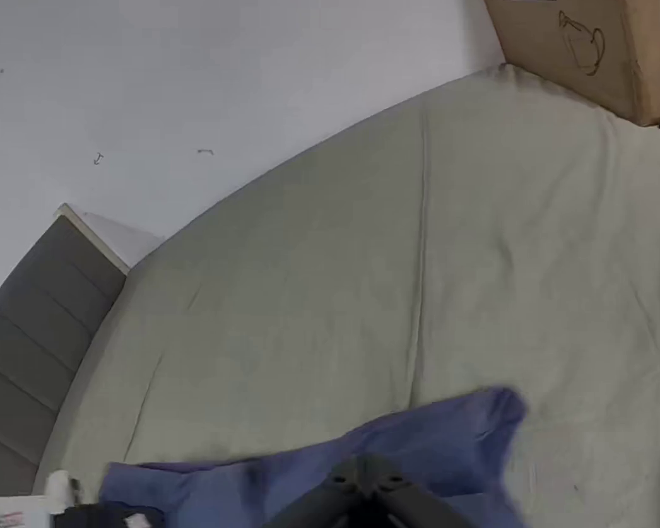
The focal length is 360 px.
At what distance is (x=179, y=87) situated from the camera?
3.107ft

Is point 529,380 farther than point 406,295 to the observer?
No

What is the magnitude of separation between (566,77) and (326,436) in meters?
0.797

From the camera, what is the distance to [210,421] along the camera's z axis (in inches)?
16.68

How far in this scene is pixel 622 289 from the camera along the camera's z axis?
0.258 meters

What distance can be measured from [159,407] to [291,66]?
90.6 centimetres

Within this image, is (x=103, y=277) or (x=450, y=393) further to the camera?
(x=103, y=277)

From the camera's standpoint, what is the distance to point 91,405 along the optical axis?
67.1cm

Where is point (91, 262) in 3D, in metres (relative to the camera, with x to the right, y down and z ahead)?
(-0.888, -0.031, 1.155)

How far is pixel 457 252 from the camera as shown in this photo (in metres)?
0.408

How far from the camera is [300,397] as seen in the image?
37.6 centimetres

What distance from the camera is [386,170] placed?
0.664 meters

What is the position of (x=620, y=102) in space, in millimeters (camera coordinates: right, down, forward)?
(476, -296, 435)

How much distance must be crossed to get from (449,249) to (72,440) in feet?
2.876

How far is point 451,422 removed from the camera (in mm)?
254

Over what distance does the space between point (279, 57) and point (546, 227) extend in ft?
2.838

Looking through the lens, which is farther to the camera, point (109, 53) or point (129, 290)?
point (129, 290)

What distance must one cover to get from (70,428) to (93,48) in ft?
3.508

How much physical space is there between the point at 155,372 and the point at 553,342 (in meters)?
0.628

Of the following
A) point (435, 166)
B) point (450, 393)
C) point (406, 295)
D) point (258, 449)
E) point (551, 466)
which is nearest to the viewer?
point (551, 466)

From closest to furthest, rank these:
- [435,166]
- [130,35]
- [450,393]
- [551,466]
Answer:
[551,466]
[450,393]
[435,166]
[130,35]

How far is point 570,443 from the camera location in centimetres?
20.0

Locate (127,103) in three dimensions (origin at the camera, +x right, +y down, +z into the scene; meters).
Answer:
(-0.640, -0.520, 0.958)
